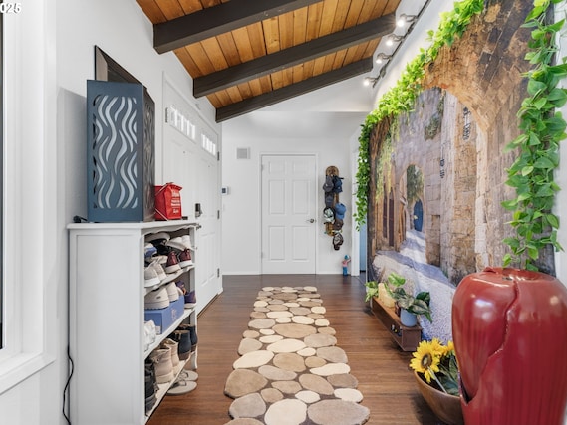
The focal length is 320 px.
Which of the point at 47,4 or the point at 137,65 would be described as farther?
the point at 137,65

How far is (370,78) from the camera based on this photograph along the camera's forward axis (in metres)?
3.41

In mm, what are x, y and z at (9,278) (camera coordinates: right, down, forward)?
(-1040, 250, 1257)

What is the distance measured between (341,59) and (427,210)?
6.97 ft

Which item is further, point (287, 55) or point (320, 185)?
point (320, 185)

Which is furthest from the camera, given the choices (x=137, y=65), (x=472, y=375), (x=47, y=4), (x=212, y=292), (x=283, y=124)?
(x=283, y=124)

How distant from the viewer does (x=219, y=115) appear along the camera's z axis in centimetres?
398

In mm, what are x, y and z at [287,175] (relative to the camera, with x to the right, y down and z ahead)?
(71, -613, 5317)

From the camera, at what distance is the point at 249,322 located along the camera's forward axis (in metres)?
3.02

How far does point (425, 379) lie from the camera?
1.61 metres

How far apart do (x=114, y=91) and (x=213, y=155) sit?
2.42 m

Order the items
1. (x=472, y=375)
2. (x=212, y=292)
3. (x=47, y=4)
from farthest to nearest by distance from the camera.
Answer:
(x=212, y=292)
(x=47, y=4)
(x=472, y=375)

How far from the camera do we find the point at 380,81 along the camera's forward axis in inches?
136

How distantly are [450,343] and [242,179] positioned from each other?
164 inches

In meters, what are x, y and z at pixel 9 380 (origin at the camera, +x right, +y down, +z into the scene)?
(-0.94, 0.58, 1.14)

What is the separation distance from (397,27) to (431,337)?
2.54m

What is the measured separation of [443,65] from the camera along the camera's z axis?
1926 millimetres

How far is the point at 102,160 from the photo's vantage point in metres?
1.48

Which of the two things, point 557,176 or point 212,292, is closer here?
point 557,176

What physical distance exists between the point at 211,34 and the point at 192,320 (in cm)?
196

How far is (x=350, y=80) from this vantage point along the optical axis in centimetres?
399

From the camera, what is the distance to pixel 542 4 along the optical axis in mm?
1061

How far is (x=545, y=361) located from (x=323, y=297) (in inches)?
118
